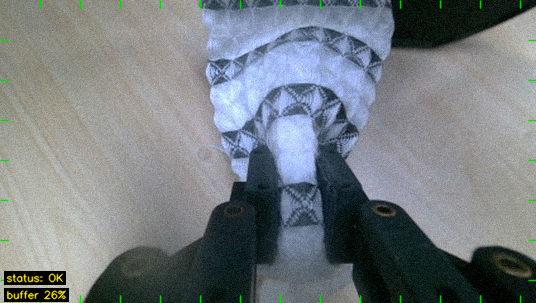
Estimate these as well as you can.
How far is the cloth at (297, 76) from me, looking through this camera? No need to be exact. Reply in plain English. 94 mm or so.
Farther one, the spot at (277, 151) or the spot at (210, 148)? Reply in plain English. The farther one is the spot at (210, 148).
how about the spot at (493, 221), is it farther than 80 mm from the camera yes
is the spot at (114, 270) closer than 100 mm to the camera yes
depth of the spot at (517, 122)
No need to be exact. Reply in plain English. Maybe 138 mm.
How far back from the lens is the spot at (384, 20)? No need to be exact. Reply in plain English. 100 mm, roughly.
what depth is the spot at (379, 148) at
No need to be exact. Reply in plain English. It's roughly 139 mm from the lens.
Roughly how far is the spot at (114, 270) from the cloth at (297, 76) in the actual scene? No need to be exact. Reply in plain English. They're about 75 mm apart.
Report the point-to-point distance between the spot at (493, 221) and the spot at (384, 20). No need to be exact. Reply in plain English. I get 105 mm.
